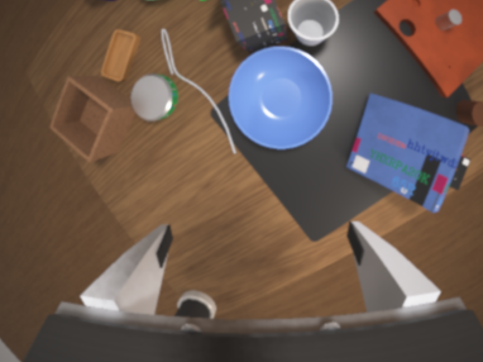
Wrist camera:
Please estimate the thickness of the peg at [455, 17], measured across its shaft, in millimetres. 25 millimeters
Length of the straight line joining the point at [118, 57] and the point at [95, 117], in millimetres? 132 millimeters
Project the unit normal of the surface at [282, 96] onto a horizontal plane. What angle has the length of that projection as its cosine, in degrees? 90°
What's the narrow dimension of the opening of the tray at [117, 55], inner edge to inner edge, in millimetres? 46 millimeters
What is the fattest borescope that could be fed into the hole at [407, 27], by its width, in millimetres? 31 millimeters
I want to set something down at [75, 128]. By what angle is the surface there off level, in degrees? 90°
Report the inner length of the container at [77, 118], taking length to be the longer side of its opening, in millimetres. 110 millimeters
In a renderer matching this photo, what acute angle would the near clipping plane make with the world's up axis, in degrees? 70°
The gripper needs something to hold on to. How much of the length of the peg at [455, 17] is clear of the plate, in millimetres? 52 millimeters
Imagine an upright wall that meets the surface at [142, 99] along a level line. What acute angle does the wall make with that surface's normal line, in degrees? 0°
